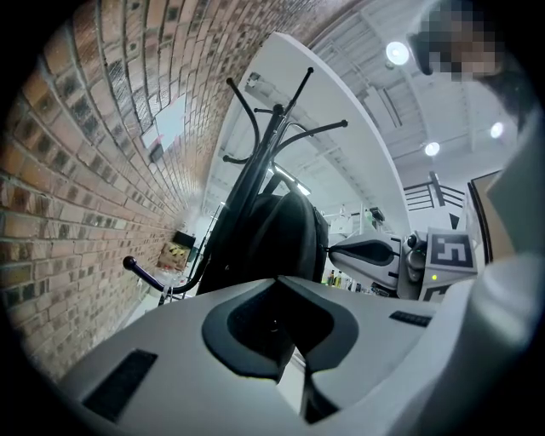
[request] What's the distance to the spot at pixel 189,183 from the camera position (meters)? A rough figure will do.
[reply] 1.50 meters
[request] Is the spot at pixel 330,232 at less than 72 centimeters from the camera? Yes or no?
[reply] no
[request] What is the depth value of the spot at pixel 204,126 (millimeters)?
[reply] 912 millimeters
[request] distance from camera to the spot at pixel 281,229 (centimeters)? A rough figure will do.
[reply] 20 centimeters
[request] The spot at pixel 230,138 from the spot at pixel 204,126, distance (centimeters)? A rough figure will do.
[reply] 133 centimeters
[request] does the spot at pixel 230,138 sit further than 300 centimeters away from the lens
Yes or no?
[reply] no
